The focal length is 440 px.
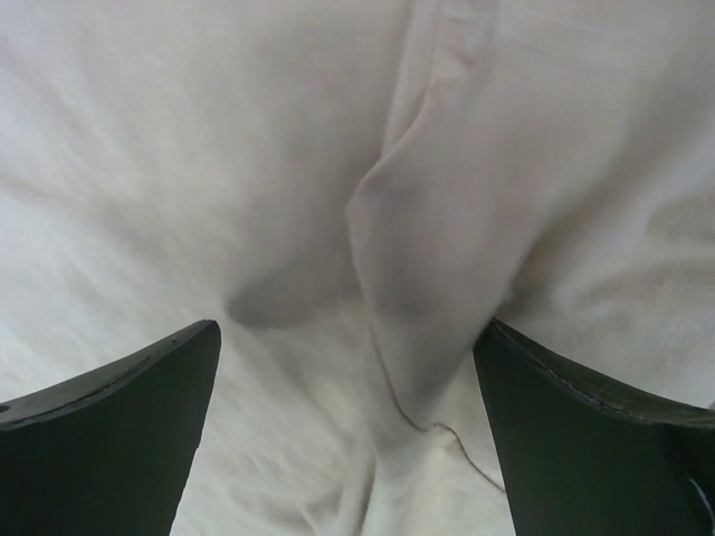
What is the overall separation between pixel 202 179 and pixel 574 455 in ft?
0.417

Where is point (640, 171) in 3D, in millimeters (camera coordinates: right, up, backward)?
(78, 28, -122)

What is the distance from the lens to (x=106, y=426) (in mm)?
84

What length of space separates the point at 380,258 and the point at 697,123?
0.305ft

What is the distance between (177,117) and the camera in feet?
0.446

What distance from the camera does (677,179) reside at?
0.399 feet

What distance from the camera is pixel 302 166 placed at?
0.447 feet

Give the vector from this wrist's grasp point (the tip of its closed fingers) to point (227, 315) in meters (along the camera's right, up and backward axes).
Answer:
(-0.044, 0.003, -0.014)

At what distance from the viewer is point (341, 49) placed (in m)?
0.121

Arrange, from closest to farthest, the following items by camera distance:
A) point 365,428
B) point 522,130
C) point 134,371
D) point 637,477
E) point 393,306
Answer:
point 637,477 < point 134,371 < point 522,130 < point 393,306 < point 365,428

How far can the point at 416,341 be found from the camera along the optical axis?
14.7 centimetres

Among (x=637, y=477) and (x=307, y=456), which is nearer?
(x=637, y=477)

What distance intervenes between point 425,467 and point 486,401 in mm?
56

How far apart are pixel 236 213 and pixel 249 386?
7.1 cm

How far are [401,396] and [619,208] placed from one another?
9.3cm

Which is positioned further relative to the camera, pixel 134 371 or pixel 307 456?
pixel 307 456

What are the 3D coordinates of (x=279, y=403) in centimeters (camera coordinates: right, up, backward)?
(-3.2, -5.3, -17.6)

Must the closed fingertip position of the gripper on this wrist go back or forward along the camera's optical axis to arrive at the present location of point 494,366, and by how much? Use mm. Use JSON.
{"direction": "back", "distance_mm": 21}

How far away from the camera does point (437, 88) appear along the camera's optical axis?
120 mm

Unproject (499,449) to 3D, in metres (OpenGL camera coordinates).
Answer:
(0.040, -0.050, -0.124)

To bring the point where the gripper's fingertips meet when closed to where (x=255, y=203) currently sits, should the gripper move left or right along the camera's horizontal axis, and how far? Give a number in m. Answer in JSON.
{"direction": "left", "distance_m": 0.029}

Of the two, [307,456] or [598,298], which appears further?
[307,456]

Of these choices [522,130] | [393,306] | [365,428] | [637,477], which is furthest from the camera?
[365,428]

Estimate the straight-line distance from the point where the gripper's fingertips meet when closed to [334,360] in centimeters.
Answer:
2.0

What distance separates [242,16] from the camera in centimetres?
12.2

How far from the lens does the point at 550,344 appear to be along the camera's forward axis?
0.145 metres
